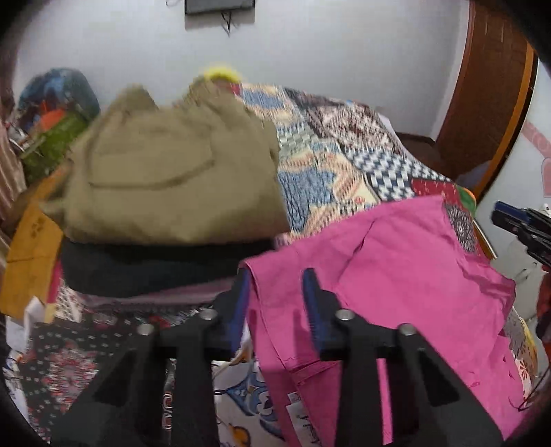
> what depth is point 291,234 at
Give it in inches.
Maybe 9.3 in.
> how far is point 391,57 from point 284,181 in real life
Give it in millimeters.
Estimated: 1671 mm.
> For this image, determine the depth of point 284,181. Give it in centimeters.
Close to 30.2 cm.
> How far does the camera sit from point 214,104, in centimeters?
About 19.4 cm from the camera.
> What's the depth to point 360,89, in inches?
That's 50.9 in.
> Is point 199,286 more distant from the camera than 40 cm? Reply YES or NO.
NO.
